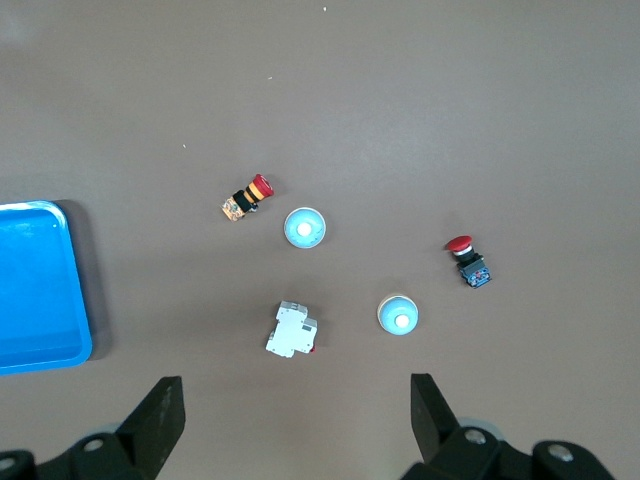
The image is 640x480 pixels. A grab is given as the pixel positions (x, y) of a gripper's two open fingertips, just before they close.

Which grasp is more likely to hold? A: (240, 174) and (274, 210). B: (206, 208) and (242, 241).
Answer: A

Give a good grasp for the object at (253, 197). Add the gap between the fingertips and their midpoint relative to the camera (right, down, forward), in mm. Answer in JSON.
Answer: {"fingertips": [[237, 184], [261, 213]], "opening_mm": 58, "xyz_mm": [-111, -65, 597]}

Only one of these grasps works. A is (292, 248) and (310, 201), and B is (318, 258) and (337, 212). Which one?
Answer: A

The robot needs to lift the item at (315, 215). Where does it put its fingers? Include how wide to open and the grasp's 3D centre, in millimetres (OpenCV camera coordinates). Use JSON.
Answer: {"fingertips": [[280, 217], [330, 235]], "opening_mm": 82, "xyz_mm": [-26, -23, 603]}

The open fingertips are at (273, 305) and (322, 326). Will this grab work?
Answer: Yes

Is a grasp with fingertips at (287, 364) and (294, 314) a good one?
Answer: No

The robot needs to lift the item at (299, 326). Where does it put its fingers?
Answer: [[270, 320], [320, 336]]

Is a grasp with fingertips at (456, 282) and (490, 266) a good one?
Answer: Yes

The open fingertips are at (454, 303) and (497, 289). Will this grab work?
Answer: No

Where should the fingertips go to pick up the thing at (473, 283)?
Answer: [[450, 269], [483, 251]]

